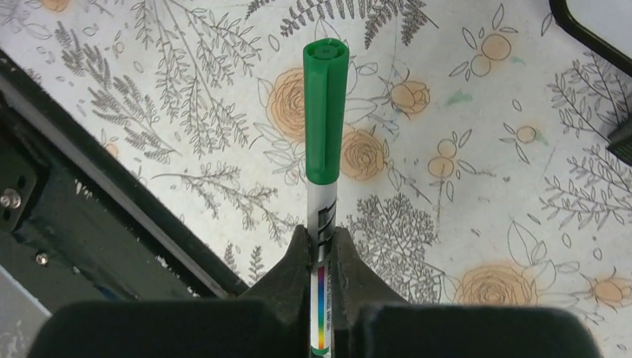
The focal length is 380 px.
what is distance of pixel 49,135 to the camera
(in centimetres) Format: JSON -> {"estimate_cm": 26.7}
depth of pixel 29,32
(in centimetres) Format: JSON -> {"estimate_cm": 24.9}
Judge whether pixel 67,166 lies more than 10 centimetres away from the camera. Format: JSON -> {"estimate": true}
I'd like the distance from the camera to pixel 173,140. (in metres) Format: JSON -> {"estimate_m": 0.235}
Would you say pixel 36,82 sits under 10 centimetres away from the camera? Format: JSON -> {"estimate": false}
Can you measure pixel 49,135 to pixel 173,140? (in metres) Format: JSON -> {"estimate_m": 0.103}
